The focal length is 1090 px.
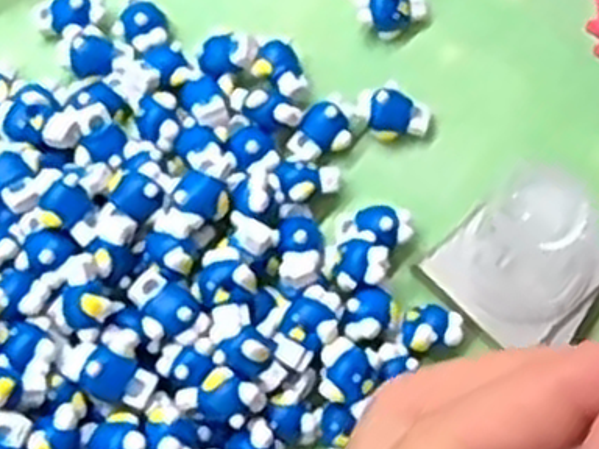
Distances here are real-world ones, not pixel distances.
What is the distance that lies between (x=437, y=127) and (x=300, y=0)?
0.199 ft

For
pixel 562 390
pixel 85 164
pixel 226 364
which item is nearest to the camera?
pixel 562 390

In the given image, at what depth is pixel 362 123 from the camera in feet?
1.052

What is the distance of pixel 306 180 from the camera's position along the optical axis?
311 millimetres

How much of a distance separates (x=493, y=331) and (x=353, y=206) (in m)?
0.056

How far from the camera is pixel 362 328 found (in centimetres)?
29.2

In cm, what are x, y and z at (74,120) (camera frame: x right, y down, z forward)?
(-6.3, -2.9, 31.4)

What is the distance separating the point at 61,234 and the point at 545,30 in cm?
16.2

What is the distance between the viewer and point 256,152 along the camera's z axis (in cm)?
31.6

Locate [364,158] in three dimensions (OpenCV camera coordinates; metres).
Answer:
(0.019, -0.020, 0.324)

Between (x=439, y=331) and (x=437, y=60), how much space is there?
0.300 feet

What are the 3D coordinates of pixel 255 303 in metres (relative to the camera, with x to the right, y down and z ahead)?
(-0.012, 0.021, 0.298)

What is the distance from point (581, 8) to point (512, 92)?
38 millimetres

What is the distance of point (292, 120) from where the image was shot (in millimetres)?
318

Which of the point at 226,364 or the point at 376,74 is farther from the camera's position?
the point at 376,74

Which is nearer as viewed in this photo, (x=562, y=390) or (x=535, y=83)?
(x=562, y=390)

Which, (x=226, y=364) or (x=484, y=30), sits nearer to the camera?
(x=226, y=364)

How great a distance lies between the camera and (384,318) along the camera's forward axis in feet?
0.960

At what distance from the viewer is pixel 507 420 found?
0.174 meters

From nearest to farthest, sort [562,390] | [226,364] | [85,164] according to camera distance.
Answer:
[562,390] < [226,364] < [85,164]

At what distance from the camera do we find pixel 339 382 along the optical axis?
0.920 ft

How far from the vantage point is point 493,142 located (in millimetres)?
326

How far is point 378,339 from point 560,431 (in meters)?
0.121
